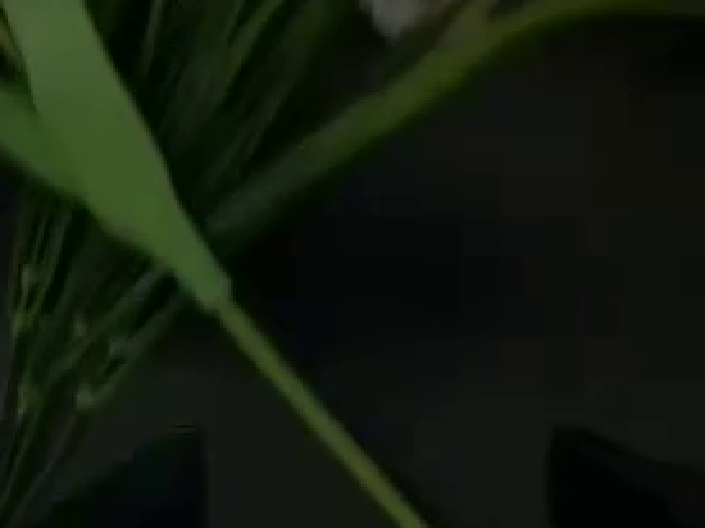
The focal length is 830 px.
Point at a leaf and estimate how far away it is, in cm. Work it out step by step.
Position in the image: (88, 111)
Edge pixels: (38, 105), (114, 68)
Size in pixels = √((114 - 38)² + (105 - 68)²) = 85 px
Physical size ≈ 1.8 cm
Depth = focal length · physical size / size in pixels = 830 · 1.8 / 85 = 17.6 cm
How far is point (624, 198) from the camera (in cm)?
19.6
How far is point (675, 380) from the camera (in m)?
0.205
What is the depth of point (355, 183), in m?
0.193
